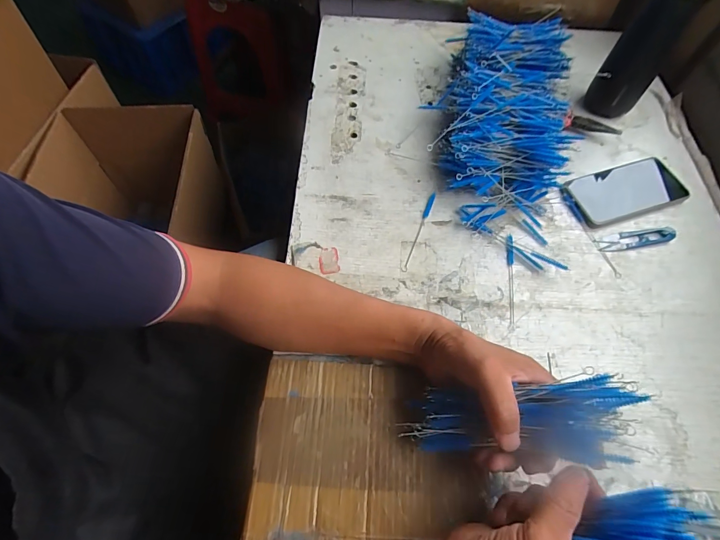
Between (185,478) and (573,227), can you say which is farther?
(573,227)

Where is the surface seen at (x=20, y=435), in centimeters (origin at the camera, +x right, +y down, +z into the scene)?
(-21.6, 10.5, 24.0)

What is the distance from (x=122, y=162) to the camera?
1.00 metres

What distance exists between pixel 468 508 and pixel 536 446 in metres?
0.09

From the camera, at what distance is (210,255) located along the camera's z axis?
38.3cm

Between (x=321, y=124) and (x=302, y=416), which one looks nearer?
(x=302, y=416)

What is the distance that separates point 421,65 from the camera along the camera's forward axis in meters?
0.67

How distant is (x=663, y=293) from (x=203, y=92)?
152.0 centimetres

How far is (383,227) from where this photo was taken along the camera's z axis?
19.21 inches

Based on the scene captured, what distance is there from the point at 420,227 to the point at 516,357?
21.4 centimetres

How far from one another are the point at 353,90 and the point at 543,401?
534mm

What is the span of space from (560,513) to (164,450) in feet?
1.33

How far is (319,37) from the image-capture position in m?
0.70

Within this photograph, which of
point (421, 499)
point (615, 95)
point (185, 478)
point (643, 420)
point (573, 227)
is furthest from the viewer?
point (615, 95)

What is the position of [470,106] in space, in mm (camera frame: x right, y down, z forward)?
(152, -225, 519)

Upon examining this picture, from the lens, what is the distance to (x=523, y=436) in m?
0.30

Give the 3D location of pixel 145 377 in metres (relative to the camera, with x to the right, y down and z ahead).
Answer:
(-0.248, 0.125, 0.437)

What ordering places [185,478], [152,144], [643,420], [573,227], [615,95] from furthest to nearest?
[152,144], [615,95], [573,227], [185,478], [643,420]

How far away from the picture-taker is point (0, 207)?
23.2cm

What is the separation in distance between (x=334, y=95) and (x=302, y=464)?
53.3 centimetres

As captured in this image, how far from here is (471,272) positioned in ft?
1.51

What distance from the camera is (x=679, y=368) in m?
0.42

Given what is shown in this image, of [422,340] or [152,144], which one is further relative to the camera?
[152,144]
